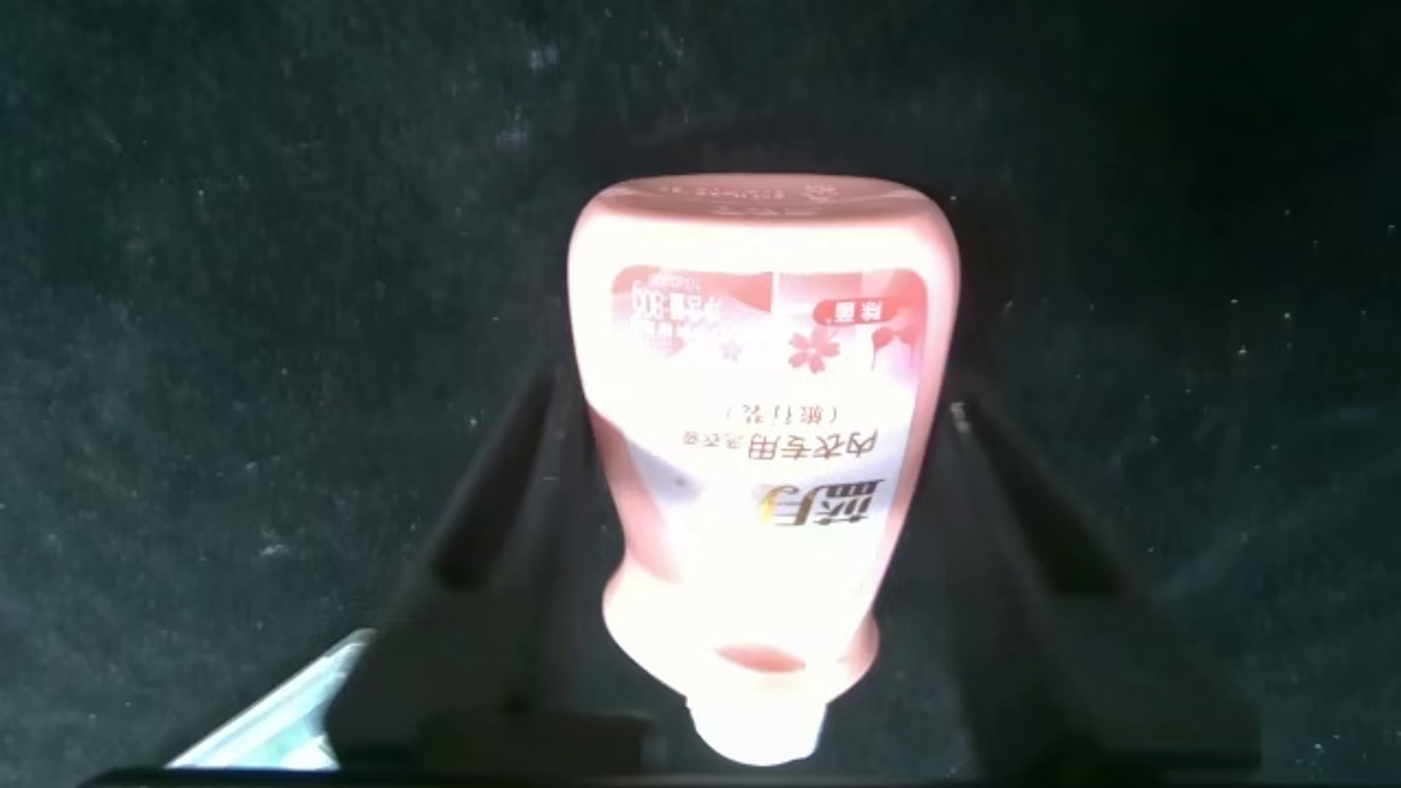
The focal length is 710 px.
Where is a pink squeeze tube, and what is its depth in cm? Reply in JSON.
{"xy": [767, 283], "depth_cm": 9.4}
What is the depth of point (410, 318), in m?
0.121
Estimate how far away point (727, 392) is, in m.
0.100
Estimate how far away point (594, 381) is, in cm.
11.0
